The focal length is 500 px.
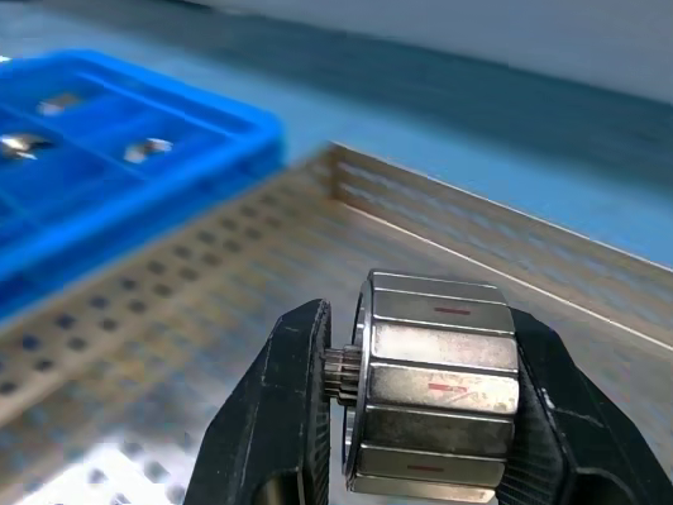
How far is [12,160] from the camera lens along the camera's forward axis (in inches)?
12.54

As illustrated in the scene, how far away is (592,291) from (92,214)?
0.788ft

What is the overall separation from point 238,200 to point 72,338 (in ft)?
0.343

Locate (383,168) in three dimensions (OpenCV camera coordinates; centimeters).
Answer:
(2.9, -5.1, 30.6)

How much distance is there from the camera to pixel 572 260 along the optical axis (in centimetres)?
25.4

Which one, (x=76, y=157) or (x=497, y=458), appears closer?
(x=497, y=458)

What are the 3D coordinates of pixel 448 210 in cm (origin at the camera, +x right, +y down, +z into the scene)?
(6.4, -2.4, 28.6)

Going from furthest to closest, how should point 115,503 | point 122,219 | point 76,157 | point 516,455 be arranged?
point 76,157 > point 122,219 > point 115,503 > point 516,455

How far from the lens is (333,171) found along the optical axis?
1.052 ft

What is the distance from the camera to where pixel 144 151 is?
326 mm

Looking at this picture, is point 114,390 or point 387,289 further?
point 114,390

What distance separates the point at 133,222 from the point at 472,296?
7.22 inches

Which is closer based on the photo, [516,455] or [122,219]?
[516,455]

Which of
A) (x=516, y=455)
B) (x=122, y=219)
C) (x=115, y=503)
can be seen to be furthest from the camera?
(x=122, y=219)

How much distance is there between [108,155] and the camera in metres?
0.323

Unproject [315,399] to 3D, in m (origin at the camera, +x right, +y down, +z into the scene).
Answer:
(-0.003, 0.020, 0.067)

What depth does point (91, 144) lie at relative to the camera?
318mm

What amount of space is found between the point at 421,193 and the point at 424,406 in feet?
0.766

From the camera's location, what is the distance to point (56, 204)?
0.261 m

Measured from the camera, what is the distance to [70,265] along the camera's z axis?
0.676 ft

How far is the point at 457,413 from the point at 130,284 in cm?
19.4

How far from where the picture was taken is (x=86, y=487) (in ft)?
0.590
